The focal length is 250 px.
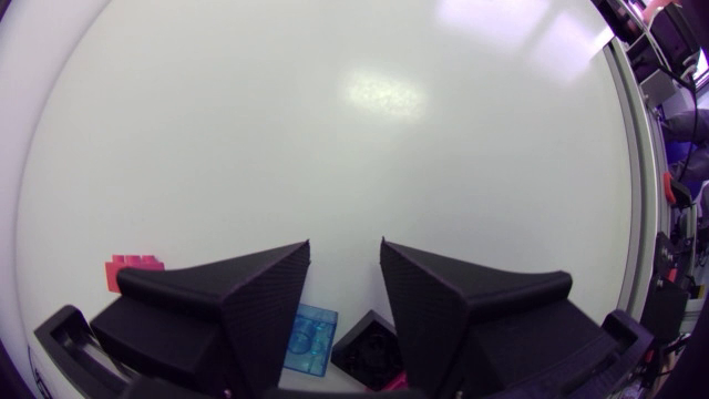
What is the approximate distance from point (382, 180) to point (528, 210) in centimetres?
10.0

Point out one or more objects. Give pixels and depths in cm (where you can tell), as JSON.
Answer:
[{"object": "red brick", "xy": [114, 274]}, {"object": "blue brick", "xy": [310, 340], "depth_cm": 10.1}, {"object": "black brick", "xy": [371, 349], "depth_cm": 9.7}]

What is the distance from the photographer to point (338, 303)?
121mm

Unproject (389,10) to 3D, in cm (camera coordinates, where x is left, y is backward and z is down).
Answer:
(-3.7, -16.5, -13.5)

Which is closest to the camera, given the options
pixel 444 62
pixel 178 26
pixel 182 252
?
pixel 182 252

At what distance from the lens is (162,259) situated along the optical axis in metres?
0.127

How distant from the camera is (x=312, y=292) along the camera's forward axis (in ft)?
0.403

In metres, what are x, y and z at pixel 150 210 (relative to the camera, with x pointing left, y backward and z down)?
(0.132, -0.135, 0.020)

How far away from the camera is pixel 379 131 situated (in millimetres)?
142

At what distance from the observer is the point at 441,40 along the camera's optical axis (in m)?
0.158

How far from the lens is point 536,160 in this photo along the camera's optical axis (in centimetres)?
13.5

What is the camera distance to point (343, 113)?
14.5 centimetres

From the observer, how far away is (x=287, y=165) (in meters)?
0.138

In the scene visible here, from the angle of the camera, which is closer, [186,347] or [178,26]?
[186,347]

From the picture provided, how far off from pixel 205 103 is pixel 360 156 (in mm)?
113

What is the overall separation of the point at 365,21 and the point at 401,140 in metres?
0.100

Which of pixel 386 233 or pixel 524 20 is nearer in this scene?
pixel 386 233

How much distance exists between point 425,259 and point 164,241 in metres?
0.154
